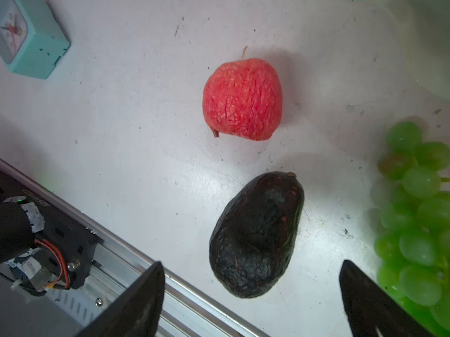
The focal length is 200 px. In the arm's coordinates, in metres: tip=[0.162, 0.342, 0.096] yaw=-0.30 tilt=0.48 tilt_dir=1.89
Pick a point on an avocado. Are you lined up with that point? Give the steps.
Avocado: pixel (251, 243)
Going straight down, the gripper lands at: (262, 240)
Gap right in the picture ≈ -0.007 m
Gap up in the picture ≈ -0.002 m
Picture right, in the arm's axes = (cos(yaw), sin(yaw)) = (cos(-0.30), sin(-0.30)) = (0.955, -0.296)
Picture up, in the arm's axes = (-sin(yaw), cos(yaw)) = (0.296, 0.955)
Move = gap right × picture right + gap up × picture up = -0.007 × (0.955, -0.296) + (-0.002) × (0.296, 0.955) = (-0.007, 0.000) m
New position = tip + move = (0.162, 0.342) + (-0.007, 0.000) = (0.155, 0.342) m
Distance to move = √((-0.007)² + 0.000²) = 0.007 m
Lined up (within 0.02 m)? 0.007 < 0.02, so yes
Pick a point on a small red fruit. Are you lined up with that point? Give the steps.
Small red fruit: pixel (243, 89)
Going straight down, the gripper lands at: (262, 240)
Gap right in the picture ≈ -0.011 m
Gap up in the picture ≈ 0.086 m
Picture right, in the arm's axes = (cos(yaw), sin(yaw)) = (cos(-0.30), sin(-0.30)) = (0.955, -0.296)
Picture up, in the arm's axes = (-sin(yaw), cos(yaw)) = (0.296, 0.955)
Move = gap right × picture right + gap up × picture up = -0.011 × (0.955, -0.296) + 0.086 × (0.296, 0.955) = (0.015, 0.085) m
New position = tip + move = (0.162, 0.342) + (0.015, 0.085) = (0.177, 0.427) m
Distance to move = √(0.015² + 0.085²) = 0.086 m
Lined up (within 0.02 m)? 0.086 ≥ 0.02, so no
